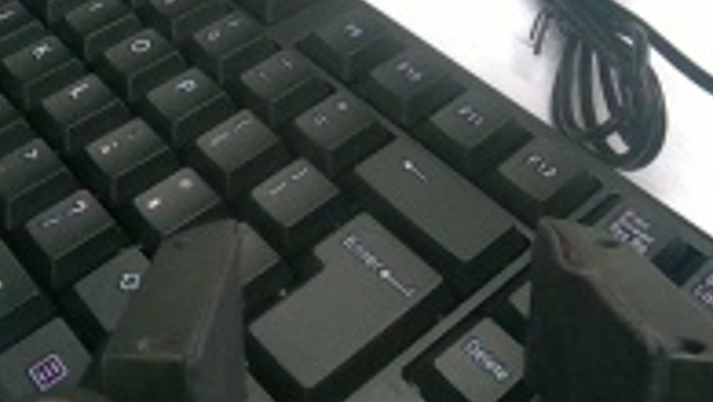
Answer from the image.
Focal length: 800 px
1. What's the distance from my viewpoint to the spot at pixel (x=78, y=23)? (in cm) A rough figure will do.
Depth: 19 cm.
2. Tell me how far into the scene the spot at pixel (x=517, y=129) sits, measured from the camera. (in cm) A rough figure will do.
It's roughly 17 cm from the lens.
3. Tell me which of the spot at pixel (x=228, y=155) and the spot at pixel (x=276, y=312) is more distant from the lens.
The spot at pixel (x=228, y=155) is further.
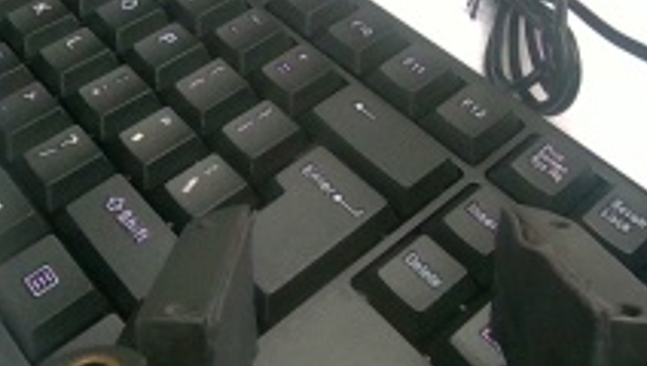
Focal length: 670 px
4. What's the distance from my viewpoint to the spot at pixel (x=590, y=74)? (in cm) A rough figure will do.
Depth: 20 cm.
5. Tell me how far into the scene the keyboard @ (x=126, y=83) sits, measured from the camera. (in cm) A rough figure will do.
It's roughly 16 cm from the lens.
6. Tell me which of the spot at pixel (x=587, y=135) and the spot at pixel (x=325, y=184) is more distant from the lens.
The spot at pixel (x=587, y=135) is further.
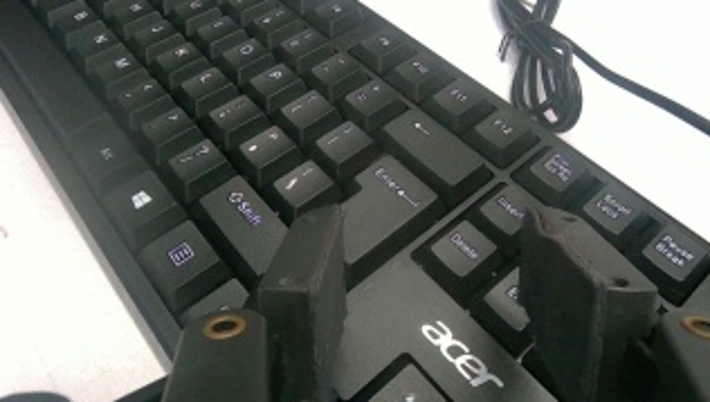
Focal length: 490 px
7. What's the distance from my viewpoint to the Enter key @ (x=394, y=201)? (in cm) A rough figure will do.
Depth: 14 cm.
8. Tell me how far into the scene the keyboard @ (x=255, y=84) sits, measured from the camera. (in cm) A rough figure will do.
It's roughly 17 cm from the lens.
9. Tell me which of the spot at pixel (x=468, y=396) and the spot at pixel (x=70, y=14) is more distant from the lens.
The spot at pixel (x=70, y=14) is further.
